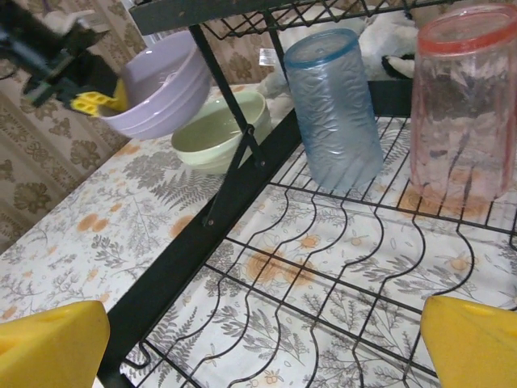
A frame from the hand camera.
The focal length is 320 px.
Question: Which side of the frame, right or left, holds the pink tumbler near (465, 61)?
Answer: right

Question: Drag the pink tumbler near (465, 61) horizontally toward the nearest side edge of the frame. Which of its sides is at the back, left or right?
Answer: left

